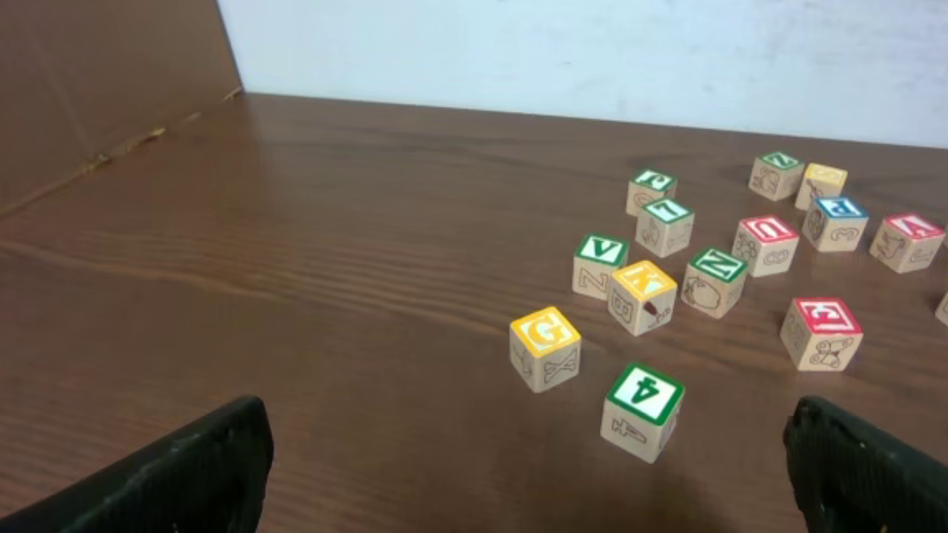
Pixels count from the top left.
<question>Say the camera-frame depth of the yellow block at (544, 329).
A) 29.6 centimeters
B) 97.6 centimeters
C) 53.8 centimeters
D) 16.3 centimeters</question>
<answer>A</answer>
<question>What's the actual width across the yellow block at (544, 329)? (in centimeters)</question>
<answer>2.9 centimeters.</answer>
